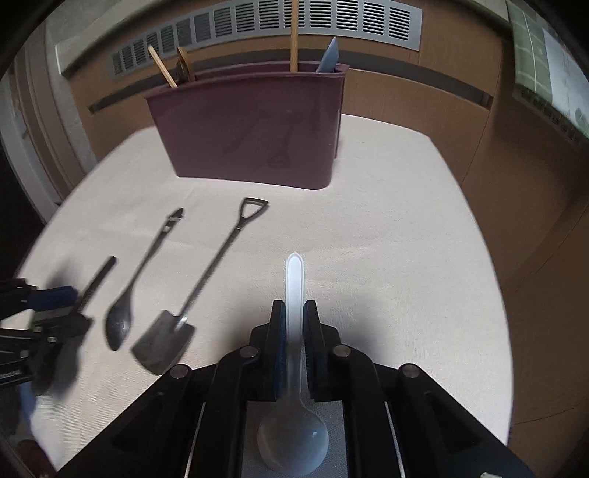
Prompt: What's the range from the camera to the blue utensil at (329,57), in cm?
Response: 12.5 centimetres

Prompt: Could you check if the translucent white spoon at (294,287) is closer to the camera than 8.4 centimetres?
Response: no

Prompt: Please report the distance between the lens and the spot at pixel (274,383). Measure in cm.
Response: 6.7 centimetres

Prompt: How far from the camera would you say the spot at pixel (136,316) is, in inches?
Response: 5.0 inches

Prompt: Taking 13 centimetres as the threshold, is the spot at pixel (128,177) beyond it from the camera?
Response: yes

